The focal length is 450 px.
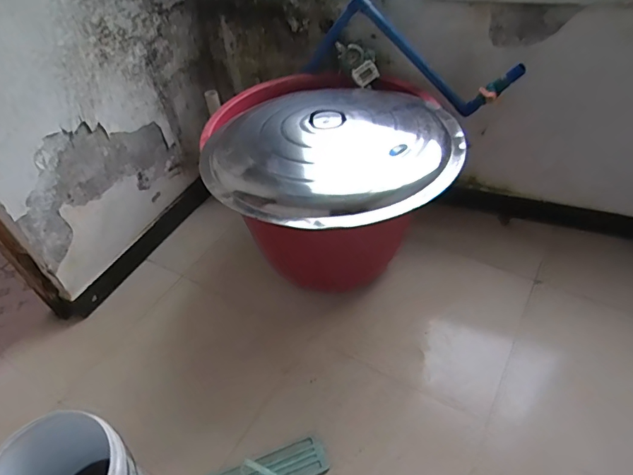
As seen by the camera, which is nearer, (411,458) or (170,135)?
(411,458)

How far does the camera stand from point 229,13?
1.663 m

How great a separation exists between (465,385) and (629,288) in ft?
2.018

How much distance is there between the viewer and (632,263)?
1523mm

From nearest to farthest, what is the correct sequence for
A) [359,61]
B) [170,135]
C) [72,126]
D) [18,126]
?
1. [18,126]
2. [72,126]
3. [359,61]
4. [170,135]

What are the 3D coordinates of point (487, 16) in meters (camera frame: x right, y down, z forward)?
(0.515, -0.667, 1.373)

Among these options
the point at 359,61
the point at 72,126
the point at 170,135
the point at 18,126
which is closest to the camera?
the point at 18,126

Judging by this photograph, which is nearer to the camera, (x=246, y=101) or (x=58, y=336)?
(x=246, y=101)

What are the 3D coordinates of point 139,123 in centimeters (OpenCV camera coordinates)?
(-64.4, -41.4, 160.7)

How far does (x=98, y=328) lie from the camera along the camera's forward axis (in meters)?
1.685

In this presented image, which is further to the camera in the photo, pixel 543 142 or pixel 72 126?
pixel 543 142

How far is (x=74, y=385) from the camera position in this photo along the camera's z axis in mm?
1585

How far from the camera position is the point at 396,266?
172.9 cm

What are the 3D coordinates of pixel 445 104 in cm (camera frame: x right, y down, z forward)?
(40.4, -41.7, 142.7)

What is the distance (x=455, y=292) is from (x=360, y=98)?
782mm

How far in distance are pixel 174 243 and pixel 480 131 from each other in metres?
1.254

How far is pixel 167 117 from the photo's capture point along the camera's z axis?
171.4 cm

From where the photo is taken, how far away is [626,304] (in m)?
1.459

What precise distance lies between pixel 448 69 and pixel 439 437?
3.824 ft

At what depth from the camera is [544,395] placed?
141.0cm

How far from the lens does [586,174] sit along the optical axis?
1.575 meters

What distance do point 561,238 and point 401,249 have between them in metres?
0.561

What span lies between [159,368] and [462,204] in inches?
51.86
